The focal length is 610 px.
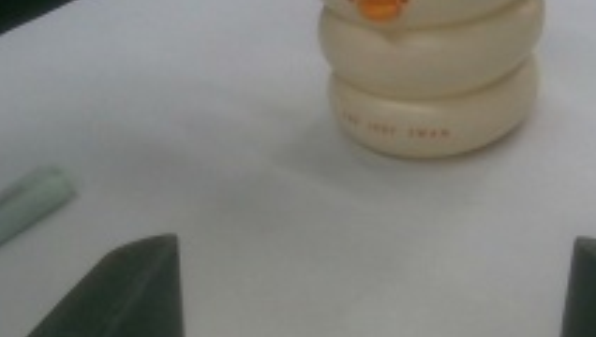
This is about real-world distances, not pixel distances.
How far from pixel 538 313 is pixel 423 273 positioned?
0.147 feet

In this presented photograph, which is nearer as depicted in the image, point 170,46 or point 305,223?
point 305,223

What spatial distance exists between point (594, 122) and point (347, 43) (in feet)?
0.418

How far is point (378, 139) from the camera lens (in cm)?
28.8

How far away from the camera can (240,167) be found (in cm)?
31.3

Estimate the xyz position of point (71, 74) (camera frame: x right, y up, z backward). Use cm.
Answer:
(-15.7, 6.4, -43.9)

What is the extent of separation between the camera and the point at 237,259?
0.849 feet

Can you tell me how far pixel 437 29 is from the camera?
0.249 meters

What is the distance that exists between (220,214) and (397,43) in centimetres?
11.0

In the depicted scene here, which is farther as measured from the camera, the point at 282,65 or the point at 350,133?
the point at 282,65

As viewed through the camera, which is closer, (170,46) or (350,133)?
(350,133)

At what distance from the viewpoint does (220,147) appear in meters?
0.331

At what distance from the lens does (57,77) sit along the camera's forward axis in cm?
44.1

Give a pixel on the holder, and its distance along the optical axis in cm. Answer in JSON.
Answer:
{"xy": [431, 23], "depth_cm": 24.5}

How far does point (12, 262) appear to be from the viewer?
0.933 ft

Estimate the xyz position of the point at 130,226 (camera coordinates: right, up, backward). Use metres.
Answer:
(-0.079, -0.028, -0.291)

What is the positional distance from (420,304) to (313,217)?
0.070 m

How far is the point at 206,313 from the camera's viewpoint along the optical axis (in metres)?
0.237
